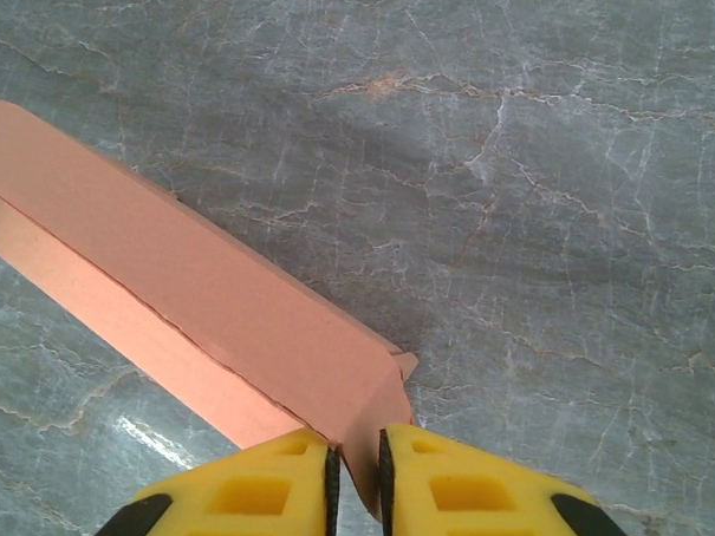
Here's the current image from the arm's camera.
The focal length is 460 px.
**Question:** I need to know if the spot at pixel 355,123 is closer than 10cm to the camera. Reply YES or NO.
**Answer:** NO

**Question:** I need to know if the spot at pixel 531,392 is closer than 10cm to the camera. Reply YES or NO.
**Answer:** NO

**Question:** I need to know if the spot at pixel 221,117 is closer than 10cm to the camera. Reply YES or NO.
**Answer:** NO

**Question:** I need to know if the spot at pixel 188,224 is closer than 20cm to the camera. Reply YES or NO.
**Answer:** YES

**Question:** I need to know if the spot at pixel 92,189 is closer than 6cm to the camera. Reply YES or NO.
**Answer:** NO

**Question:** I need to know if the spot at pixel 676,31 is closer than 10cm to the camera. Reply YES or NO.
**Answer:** NO

